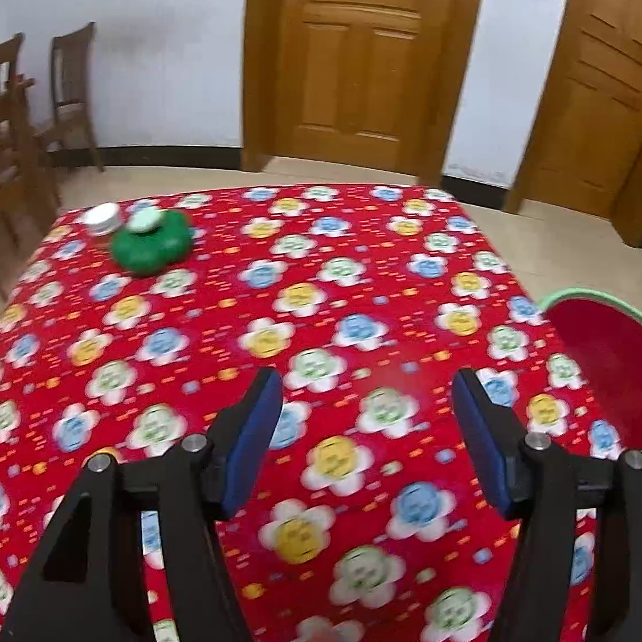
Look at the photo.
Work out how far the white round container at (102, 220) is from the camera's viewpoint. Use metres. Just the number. 0.282
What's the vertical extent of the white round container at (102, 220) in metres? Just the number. 0.042
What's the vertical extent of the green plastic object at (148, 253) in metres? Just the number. 0.026
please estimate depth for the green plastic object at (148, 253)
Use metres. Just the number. 0.284
